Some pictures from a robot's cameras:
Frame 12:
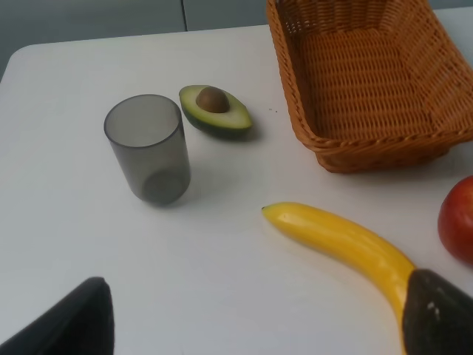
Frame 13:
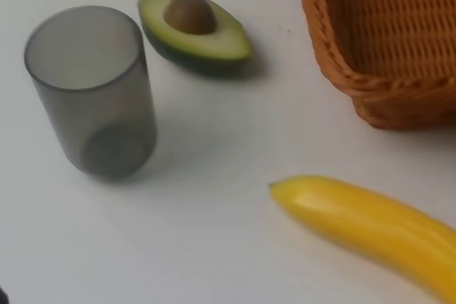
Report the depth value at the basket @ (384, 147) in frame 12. The depth is 41.2 cm.
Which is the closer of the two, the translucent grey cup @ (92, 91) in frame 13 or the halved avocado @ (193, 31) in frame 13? Should be the translucent grey cup.
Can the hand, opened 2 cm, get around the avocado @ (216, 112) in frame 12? no
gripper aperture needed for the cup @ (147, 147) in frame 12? About 6.4 cm across.
